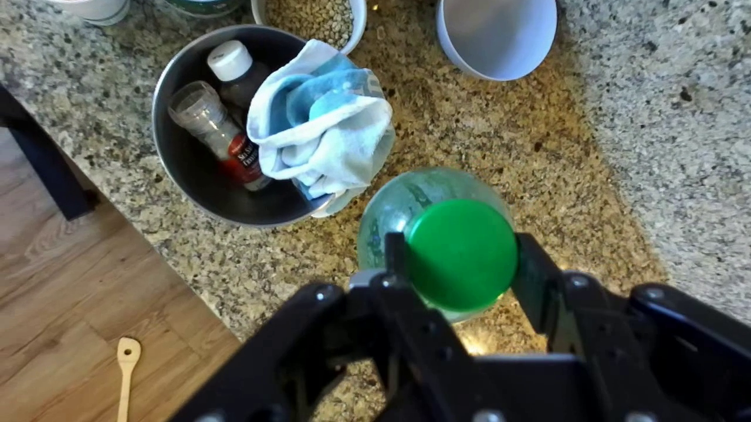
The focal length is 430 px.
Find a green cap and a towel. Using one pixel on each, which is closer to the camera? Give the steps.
Green cap: pixel (462, 258), depth ≈ 15.3 cm
Towel: pixel (321, 133), depth ≈ 40.5 cm
Compare the depths: 15.3 < 40.5
Closer: green cap
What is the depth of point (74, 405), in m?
1.32
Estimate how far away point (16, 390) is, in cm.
127.1
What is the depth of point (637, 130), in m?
0.64
